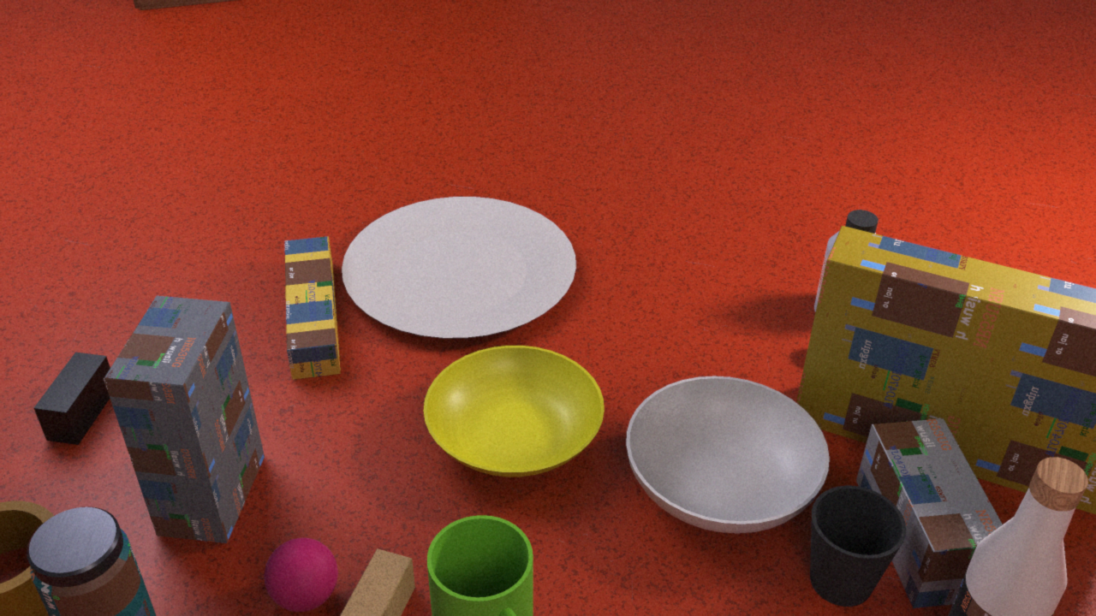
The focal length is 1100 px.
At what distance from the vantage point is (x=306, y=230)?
50.22 inches

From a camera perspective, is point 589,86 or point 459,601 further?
point 589,86

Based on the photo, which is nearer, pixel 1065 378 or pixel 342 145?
pixel 1065 378

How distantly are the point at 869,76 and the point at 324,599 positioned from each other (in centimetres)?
111.4

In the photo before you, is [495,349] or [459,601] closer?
[459,601]

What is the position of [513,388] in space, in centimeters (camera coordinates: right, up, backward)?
(-3.3, -7.8, -106.3)

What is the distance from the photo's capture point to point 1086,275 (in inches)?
48.19

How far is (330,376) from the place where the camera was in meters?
1.086

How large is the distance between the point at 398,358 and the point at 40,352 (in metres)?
0.360

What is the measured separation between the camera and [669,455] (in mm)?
1000

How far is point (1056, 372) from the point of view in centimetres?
89.3

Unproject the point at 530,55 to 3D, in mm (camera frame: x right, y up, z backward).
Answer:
(-26, 373, -1623)

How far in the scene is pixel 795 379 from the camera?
1089 mm

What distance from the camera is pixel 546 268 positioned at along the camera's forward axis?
3.961 feet

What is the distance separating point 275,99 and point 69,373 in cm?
60.3

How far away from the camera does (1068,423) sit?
917mm

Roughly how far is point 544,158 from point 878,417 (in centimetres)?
58.2
